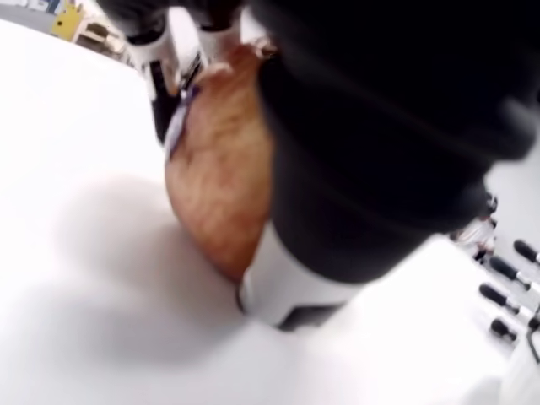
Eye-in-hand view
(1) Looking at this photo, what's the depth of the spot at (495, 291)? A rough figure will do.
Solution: Around 22cm.
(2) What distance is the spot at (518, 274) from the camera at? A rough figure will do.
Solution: Around 21cm.
